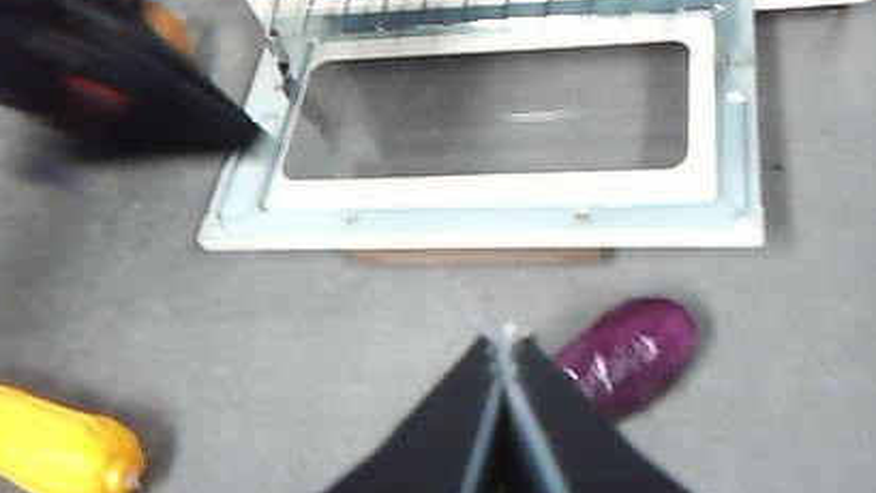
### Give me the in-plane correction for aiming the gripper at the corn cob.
22.7 cm to the left / 21.5 cm down

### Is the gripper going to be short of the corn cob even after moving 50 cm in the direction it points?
No

